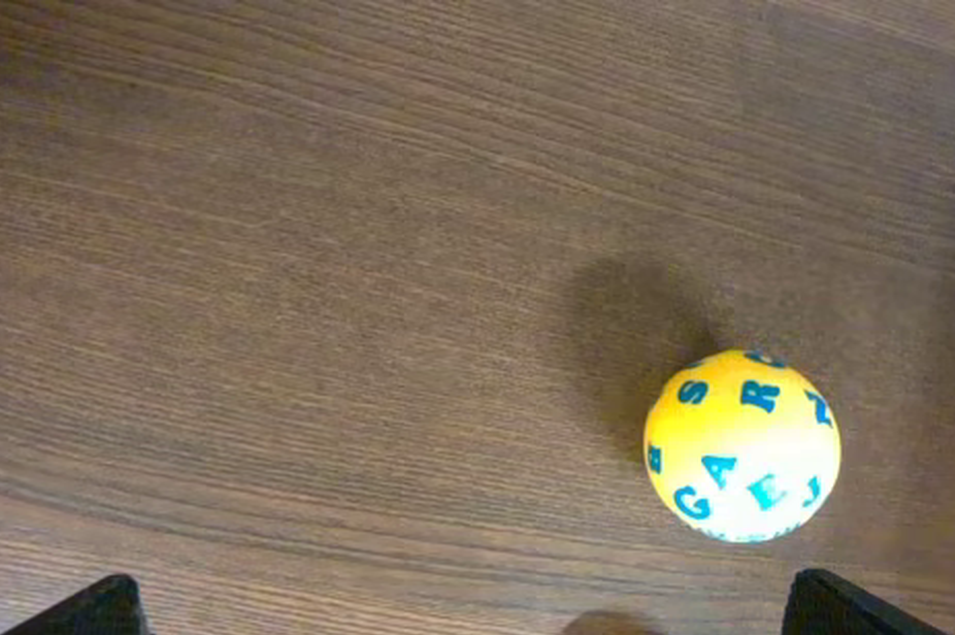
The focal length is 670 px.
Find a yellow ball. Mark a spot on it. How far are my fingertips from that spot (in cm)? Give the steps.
Where the fingertips would meet: at (466, 610), depth ≈ 9.5 cm
Yellow ball: at (743, 440), depth ≈ 21.1 cm
Ahead = object depth - fingertip depth = 21.1 - 9.5 = 11.6 cm
Right of the fingertips ≈ 8.6 cm
Down from the fingertips ≈ -1.3 cm
Distance = √(ahead² + right² + down²) = √(11.6² + 8.6² + (-1.3)²) = 14.5 cm
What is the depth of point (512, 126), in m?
0.27
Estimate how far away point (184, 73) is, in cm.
25.7
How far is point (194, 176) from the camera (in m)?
0.26
